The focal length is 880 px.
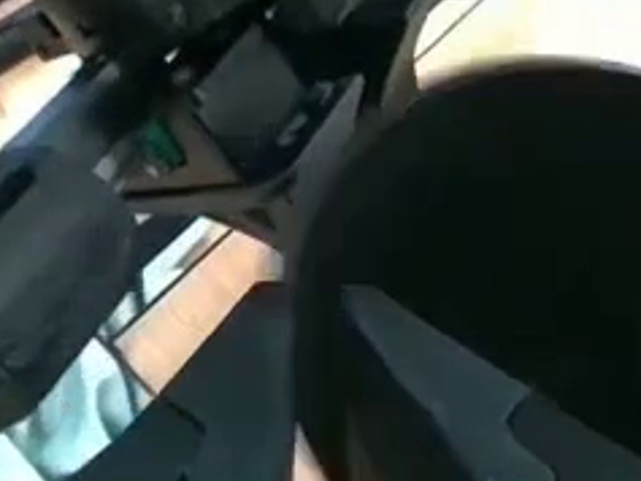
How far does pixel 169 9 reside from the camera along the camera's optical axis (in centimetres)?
13.7

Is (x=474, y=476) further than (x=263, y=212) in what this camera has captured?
No

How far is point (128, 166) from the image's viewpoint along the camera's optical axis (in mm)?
149

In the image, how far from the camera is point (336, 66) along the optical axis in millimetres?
163

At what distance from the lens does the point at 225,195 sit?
0.511 feet

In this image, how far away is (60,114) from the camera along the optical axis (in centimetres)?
14.4

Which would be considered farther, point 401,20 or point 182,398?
point 401,20

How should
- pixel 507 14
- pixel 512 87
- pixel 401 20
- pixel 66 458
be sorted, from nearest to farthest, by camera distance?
1. pixel 512 87
2. pixel 401 20
3. pixel 507 14
4. pixel 66 458

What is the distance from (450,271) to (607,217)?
0.025m

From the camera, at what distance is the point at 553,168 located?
13.6 cm

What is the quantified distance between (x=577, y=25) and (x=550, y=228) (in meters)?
0.177

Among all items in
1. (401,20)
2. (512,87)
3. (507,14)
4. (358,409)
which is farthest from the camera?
(507,14)

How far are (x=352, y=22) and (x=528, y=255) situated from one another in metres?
0.053

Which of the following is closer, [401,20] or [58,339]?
[58,339]

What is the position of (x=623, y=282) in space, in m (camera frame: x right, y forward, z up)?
(0.046, 0.138, -0.006)

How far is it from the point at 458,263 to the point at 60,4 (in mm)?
77

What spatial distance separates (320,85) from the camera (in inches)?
6.44

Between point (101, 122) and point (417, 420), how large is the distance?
0.087m

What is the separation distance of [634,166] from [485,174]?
21mm

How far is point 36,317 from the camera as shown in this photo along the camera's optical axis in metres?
0.115

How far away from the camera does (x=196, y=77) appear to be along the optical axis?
0.145 meters

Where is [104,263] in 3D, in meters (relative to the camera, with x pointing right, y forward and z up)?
(-0.030, 0.120, -0.003)

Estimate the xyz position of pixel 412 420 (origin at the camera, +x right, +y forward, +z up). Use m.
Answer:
(0.008, 0.080, -0.016)
